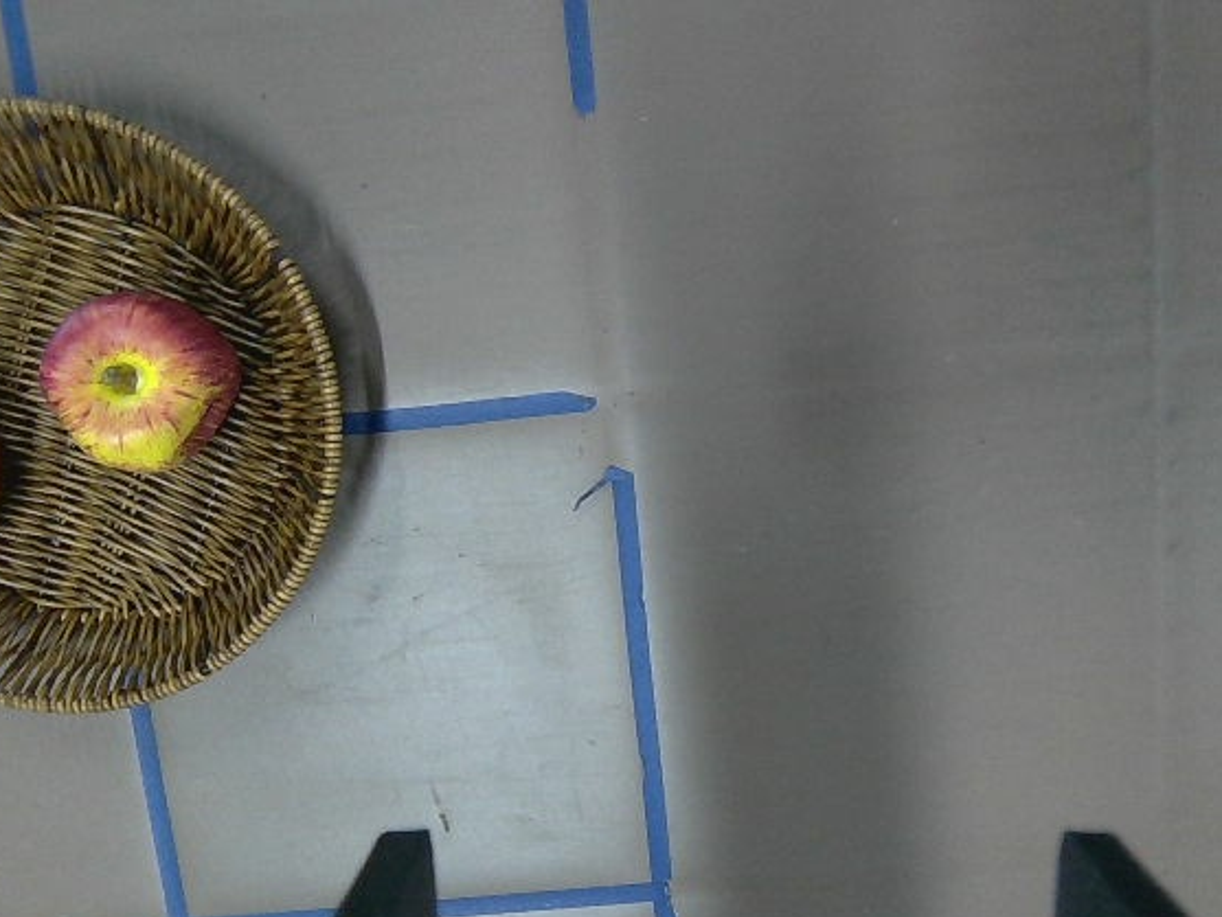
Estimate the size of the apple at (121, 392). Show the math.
True size ≈ 6.8 cm
Edge pixels: (74, 440), (201, 313)
Size in pixels = √((201 − 74)² + (440 − 313)²) = 180 px
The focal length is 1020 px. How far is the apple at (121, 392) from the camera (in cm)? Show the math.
Depth = focal length × true size ÷ size in pixels = 1020 × 6.8 ÷ 180 = 38.5 cm
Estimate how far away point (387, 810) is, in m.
0.487
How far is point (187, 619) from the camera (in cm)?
45.9
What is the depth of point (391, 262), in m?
0.444
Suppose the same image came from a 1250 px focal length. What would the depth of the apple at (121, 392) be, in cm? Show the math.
Depth = focal length × true size ÷ size in pixels = 1250 × 6.8 ÷ 180 = 47.2 cm
